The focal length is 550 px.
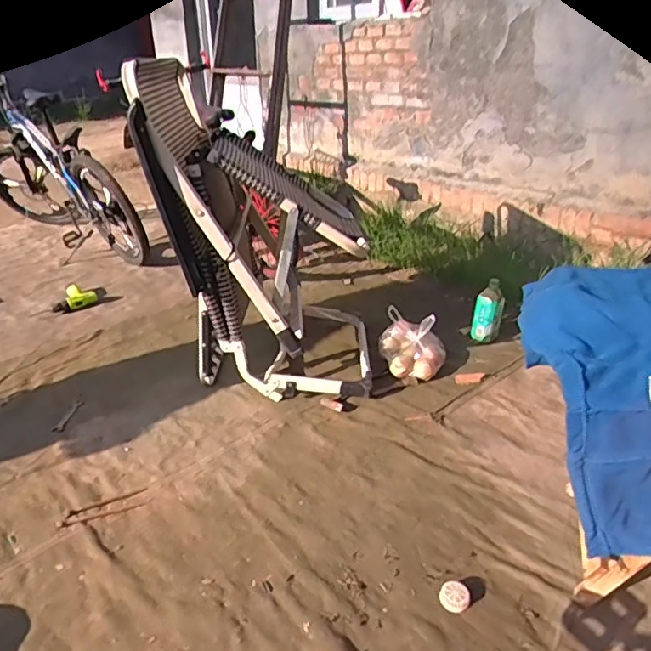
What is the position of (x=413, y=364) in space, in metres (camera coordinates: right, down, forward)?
(0.260, 0.114, 1.619)

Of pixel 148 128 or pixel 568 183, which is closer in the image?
pixel 148 128

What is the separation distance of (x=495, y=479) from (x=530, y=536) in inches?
6.62

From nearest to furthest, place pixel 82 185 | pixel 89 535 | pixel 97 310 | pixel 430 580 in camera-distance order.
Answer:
pixel 430 580 < pixel 89 535 < pixel 97 310 < pixel 82 185

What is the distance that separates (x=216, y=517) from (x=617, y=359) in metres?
0.833

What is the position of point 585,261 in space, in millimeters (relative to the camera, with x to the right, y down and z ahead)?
(1038, -256, 2185)

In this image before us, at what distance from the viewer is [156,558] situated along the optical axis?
1093 millimetres

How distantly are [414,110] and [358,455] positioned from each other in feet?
6.230

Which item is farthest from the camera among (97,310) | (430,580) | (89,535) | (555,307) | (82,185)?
(82,185)

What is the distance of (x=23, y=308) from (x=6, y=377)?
1.721 ft

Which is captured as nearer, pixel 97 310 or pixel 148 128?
pixel 148 128

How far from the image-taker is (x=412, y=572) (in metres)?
1.049

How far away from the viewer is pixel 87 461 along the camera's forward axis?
4.359ft

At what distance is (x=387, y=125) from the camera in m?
2.764

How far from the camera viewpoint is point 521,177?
7.631 ft

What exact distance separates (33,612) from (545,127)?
2233 millimetres

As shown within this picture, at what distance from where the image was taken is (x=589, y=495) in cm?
76.1

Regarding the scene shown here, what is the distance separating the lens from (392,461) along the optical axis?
4.308ft

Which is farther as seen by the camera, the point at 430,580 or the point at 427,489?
the point at 427,489

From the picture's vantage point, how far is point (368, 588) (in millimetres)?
1018

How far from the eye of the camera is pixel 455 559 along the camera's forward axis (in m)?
1.069

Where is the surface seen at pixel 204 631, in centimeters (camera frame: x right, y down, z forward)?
(-20.5, 51.8, 92.7)

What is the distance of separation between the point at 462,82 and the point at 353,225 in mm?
1185
